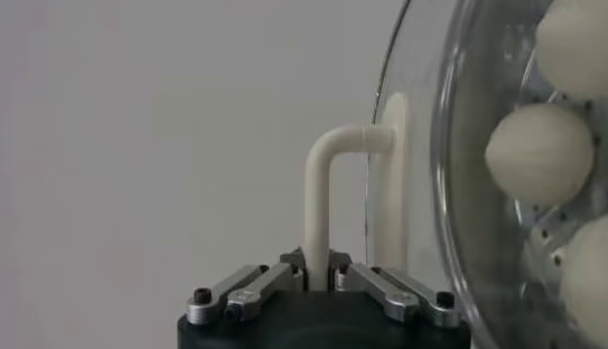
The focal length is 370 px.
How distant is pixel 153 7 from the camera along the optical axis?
1.601 ft

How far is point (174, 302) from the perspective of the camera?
48.9cm

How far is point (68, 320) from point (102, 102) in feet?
0.97

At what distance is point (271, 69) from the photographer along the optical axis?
49.5cm

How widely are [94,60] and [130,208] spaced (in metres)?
0.20

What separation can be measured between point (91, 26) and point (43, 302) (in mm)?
376

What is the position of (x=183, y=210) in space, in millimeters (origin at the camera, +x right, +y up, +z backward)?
(-162, -49, -493)

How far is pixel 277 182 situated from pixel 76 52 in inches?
12.63

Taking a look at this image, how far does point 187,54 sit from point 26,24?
0.22m

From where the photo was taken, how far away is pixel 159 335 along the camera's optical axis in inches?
19.20

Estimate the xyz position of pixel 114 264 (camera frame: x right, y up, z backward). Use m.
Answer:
(-0.253, -0.120, -0.488)

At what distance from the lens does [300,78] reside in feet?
1.62

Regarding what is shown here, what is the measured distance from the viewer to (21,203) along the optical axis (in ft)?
1.61

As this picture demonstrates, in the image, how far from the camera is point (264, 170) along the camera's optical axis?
19.58 inches

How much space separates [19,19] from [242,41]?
304 millimetres

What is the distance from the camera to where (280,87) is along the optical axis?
1.626 ft

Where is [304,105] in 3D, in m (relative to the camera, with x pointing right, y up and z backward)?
(0.000, 0.092, -0.496)

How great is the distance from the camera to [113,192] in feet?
1.61
